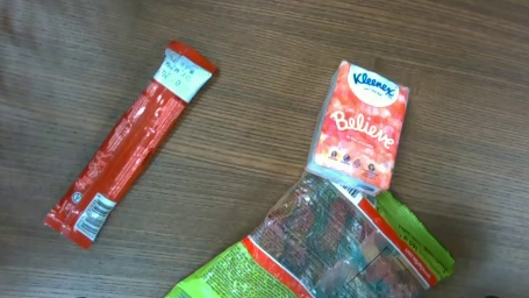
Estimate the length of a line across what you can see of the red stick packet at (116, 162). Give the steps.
True size ≈ 15.2 cm
Opposite edges: (65, 235), (196, 51)
Apparent size = sqrt((196 - 65)^2 + (235 - 51)^2) = 226 px
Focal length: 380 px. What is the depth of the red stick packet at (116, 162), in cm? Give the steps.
Distance from the camera = focal length * true size / apparent size = 380 * 15.2 / 226 = 25.6 cm
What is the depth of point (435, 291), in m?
0.30
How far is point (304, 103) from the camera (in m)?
0.27
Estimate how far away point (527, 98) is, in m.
0.29
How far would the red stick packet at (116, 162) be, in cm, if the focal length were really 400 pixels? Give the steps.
Distance from the camera = focal length * true size / apparent size = 400 * 15.2 / 226 = 26.9 cm
